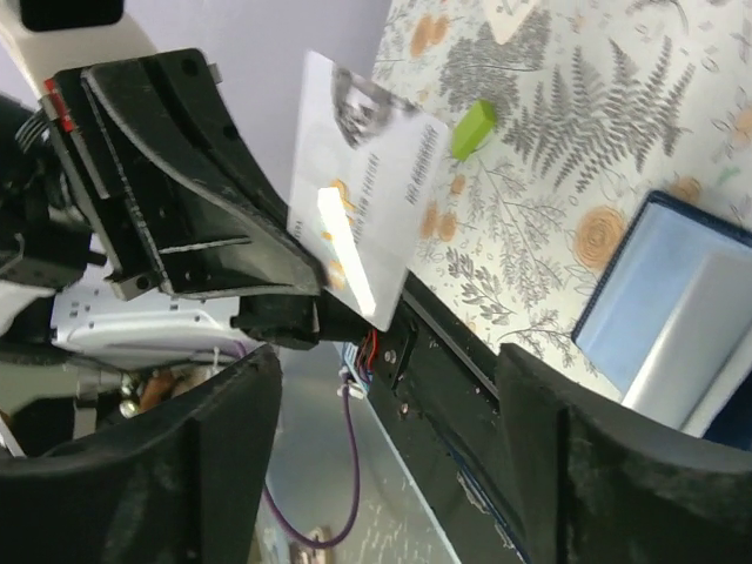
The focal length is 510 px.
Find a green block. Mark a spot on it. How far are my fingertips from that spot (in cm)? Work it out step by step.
Where the fingertips would meet: at (388, 350), depth ≈ 14.9 cm
Green block: at (475, 126), depth ≈ 42.8 cm
Ahead = object depth − fingertip depth = 42.8 − 14.9 = 27.9 cm
Right of the fingertips ≈ 7.2 cm
Down from the fingertips ≈ -15.5 cm
Distance = √(ahead² + right² + down²) = √(27.9² + 7.2² + (-15.5)²) = 32.7 cm
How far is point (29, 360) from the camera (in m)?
0.50
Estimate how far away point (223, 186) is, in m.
0.20
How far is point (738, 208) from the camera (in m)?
0.24
